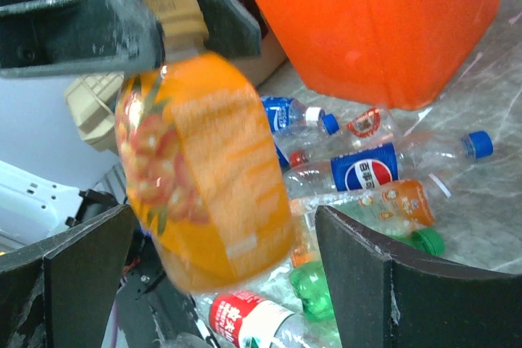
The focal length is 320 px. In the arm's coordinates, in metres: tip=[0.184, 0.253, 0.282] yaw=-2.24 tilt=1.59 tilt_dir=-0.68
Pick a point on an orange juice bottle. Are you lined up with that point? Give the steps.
Orange juice bottle: at (206, 193)
Spot straight below the gripper: (224, 212)
Gap right in the picture ~ 0.017 m, after correcting for the viewing angle (in raw pixels, the point is left of the landing spot)
Gap up in the picture ~ -0.022 m, after correcting for the viewing angle (in raw pixels, the point is above the landing spot)
Picture right, in the arm's axes = (cos(yaw), sin(yaw)) = (cos(-2.24), sin(-2.24)) = (-0.620, -0.784)
Picture up, in the arm's axes = (-sin(yaw), cos(yaw)) = (0.784, -0.620)
Move = gap right * picture right + gap up * picture up = 0.017 * (-0.620, -0.784) + (-0.022) * (0.784, -0.620) = (-0.028, 0.000) m
New position = tip + move = (0.184, 0.253) + (-0.028, 0.000) = (0.156, 0.253) m
Length of the move = sqrt((-0.028)**2 + 0.000**2) = 0.028 m
Lined up (within 0.02 m)? 0.028 >= 0.02, so no
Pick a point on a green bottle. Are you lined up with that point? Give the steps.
Green bottle: at (307, 277)
Spot straight below the gripper: (224, 212)
Gap right in the picture ~ -0.030 m, after correcting for the viewing angle (in raw pixels, the point is right of the landing spot)
Gap up in the picture ~ 0.050 m, after correcting for the viewing angle (in raw pixels, the point is below the landing spot)
Picture right, in the arm's axes = (cos(yaw), sin(yaw)) = (cos(-2.24), sin(-2.24)) = (-0.620, -0.784)
Picture up, in the arm's axes = (-sin(yaw), cos(yaw)) = (0.784, -0.620)
Move = gap right * picture right + gap up * picture up = -0.030 * (-0.620, -0.784) + 0.050 * (0.784, -0.620) = (0.058, -0.007) m
New position = tip + move = (0.184, 0.253) + (0.058, -0.007) = (0.242, 0.246) m
Length of the move = sqrt(0.058**2 + (-0.007)**2) = 0.058 m
Lined up (within 0.02 m)? 0.058 >= 0.02, so no
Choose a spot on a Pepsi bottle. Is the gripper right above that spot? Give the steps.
Pepsi bottle: at (428, 152)
Spot straight below the gripper: (224, 212)
Gap right in the picture ~ 0.128 m
Gap up in the picture ~ 0.165 m
Picture right, in the arm's axes = (cos(yaw), sin(yaw)) = (cos(-2.24), sin(-2.24)) = (-0.620, -0.784)
Picture up, in the arm's axes = (-sin(yaw), cos(yaw)) = (0.784, -0.620)
Move = gap right * picture right + gap up * picture up = 0.128 * (-0.620, -0.784) + 0.165 * (0.784, -0.620) = (0.050, -0.203) m
New position = tip + move = (0.184, 0.253) + (0.050, -0.203) = (0.234, 0.050) m
Length of the move = sqrt(0.050**2 + (-0.203)**2) = 0.209 m
Lined up (within 0.02 m)? 0.209 >= 0.02, so no
